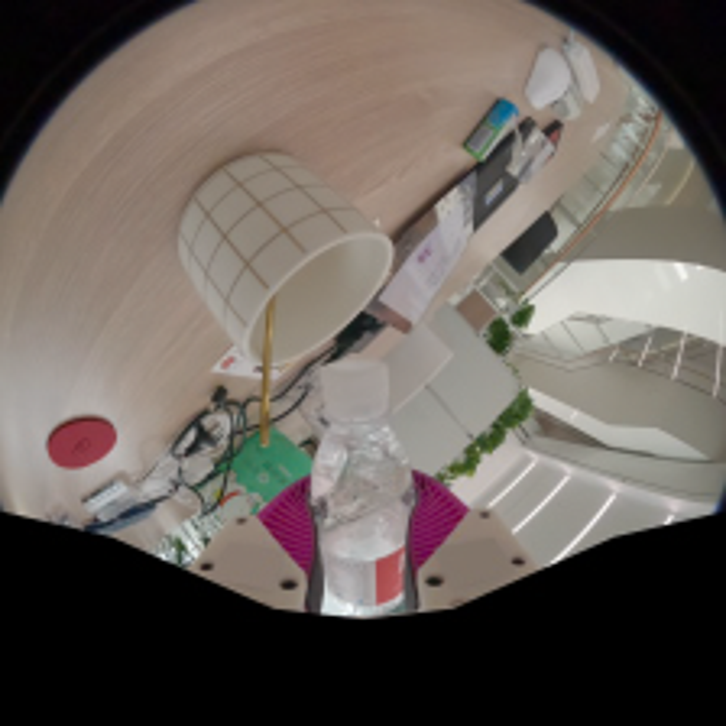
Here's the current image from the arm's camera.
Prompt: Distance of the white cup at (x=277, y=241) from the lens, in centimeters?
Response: 9.5 cm

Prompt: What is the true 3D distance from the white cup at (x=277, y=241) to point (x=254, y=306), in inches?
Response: 1.0 in

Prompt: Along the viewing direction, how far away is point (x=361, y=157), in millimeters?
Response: 162 mm

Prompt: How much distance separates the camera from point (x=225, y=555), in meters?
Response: 0.066 m

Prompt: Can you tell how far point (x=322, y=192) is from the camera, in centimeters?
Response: 10.8 cm

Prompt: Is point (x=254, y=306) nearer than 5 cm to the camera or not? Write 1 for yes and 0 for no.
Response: 0

